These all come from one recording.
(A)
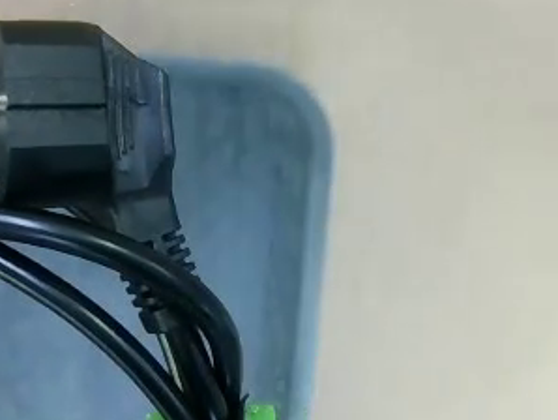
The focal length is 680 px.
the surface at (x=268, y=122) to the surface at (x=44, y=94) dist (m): 0.20
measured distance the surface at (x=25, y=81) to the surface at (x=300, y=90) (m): 0.09
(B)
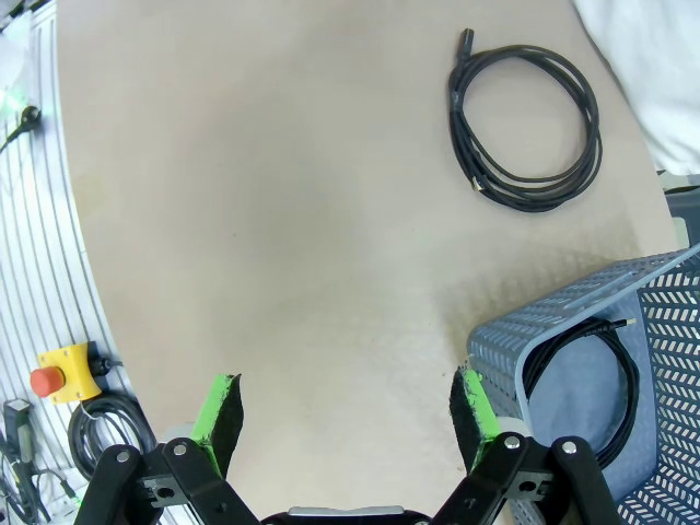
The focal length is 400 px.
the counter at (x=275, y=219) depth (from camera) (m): 0.33
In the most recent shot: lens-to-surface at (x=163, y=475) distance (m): 0.08
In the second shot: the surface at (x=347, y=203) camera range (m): 0.33
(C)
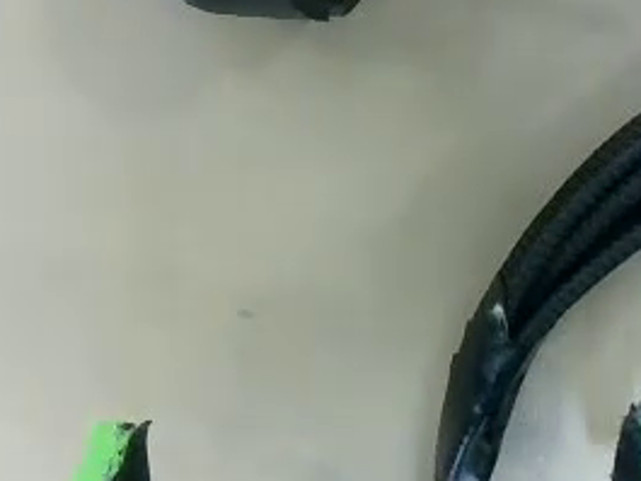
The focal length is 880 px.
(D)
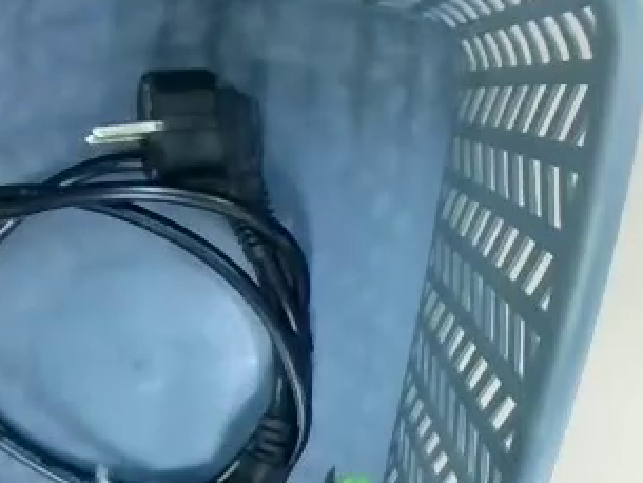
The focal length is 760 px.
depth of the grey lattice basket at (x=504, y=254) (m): 0.20
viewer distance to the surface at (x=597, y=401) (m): 0.29
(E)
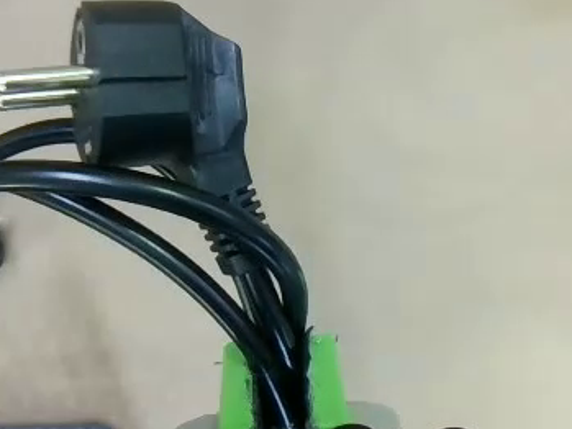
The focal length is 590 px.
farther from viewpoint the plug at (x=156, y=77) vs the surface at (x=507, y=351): surface at (x=507, y=351)
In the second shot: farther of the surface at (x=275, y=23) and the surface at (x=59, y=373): surface at (x=59, y=373)
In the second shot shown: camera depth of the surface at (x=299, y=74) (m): 0.33
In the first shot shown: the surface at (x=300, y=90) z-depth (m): 0.18
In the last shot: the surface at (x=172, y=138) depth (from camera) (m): 0.12
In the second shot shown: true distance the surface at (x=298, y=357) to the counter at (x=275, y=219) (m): 0.12
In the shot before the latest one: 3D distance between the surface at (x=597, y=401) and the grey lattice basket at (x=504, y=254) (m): 0.13
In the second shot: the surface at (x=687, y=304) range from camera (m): 0.27
